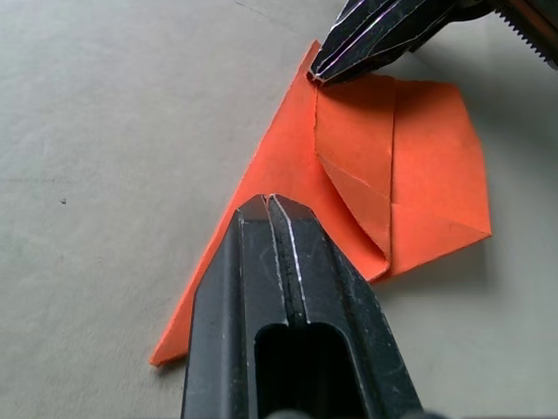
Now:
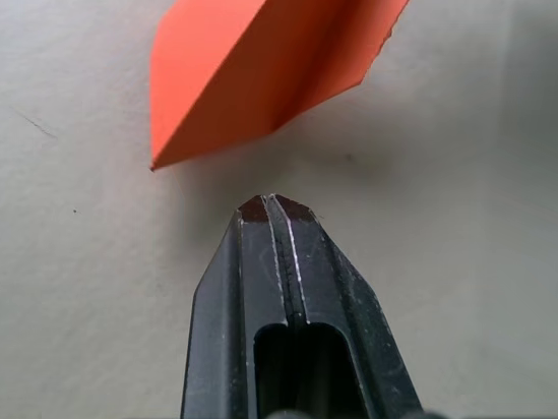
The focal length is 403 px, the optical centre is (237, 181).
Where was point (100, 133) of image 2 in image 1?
out of view
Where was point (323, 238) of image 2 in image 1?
on the gripper
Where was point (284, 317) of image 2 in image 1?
on the gripper
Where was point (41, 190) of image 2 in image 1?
out of view
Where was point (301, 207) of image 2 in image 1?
on the gripper
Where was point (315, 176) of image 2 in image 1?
hidden
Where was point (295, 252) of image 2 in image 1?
on the gripper
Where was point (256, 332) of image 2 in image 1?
on the gripper
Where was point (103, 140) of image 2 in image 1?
out of view
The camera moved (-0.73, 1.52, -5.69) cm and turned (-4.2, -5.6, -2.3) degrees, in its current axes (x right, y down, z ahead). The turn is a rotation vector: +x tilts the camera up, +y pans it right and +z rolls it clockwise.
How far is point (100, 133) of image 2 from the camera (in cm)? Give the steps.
Same point in image 1: out of view, so can't triangulate
Depth ≈ 14.9 cm
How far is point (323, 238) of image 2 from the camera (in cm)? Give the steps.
Same point in image 1: it moves with the camera, so can't triangulate
Depth ≈ 7.3 cm
